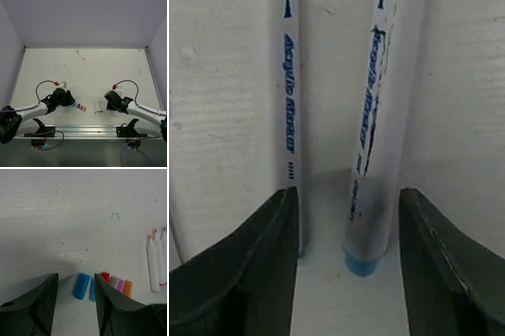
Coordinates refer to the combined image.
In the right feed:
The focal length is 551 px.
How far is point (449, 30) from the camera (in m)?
0.147
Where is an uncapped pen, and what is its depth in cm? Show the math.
Pixel: (379, 92)
Edges: (367, 64), (416, 71)
Apparent size = √((416 - 367)² + (71 - 64)²) = 49 px
Physical size ≈ 1.3 cm
Distance from the camera = focal length × physical size / apparent size = 551 × 1.3 / 49 = 14.6 cm
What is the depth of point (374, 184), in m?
0.153
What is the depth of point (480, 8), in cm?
14.5
